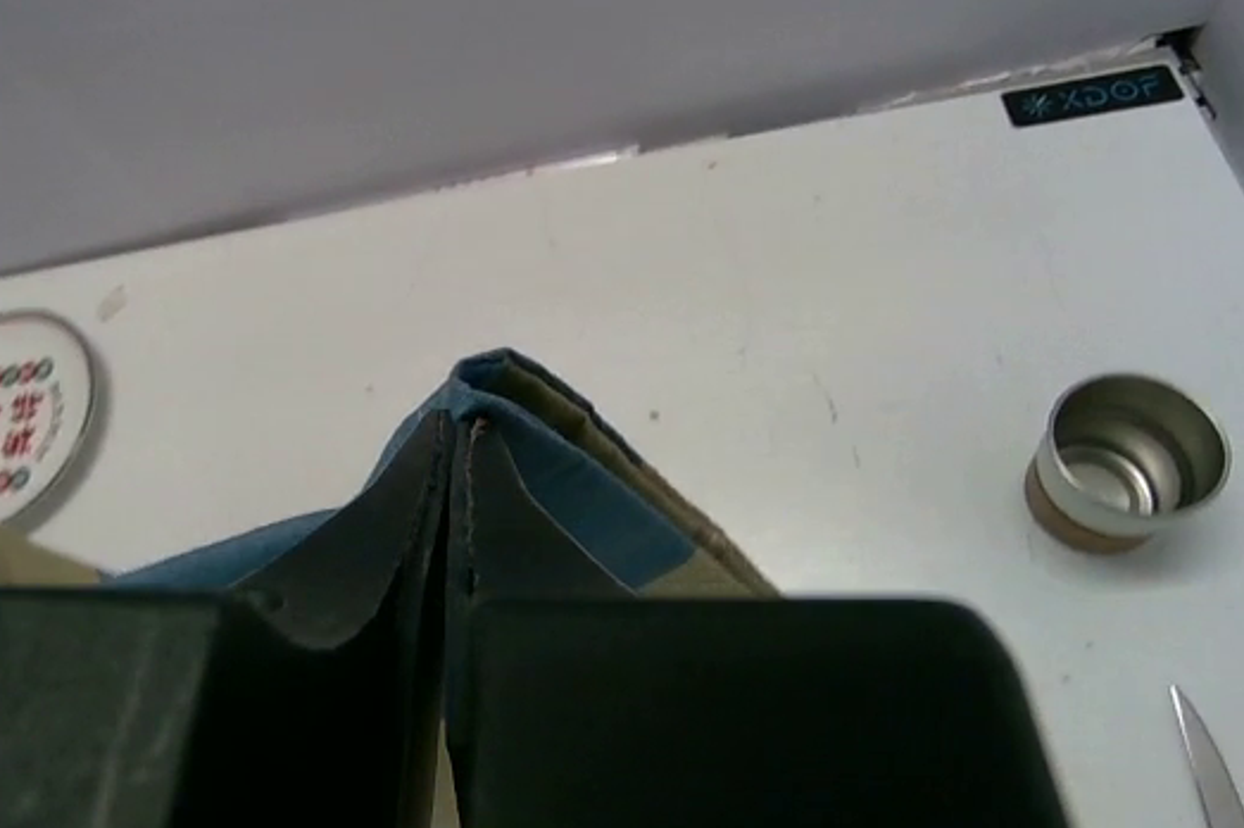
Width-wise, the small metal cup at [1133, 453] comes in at 9.5 cm.
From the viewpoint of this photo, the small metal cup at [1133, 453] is 49.7 cm away.
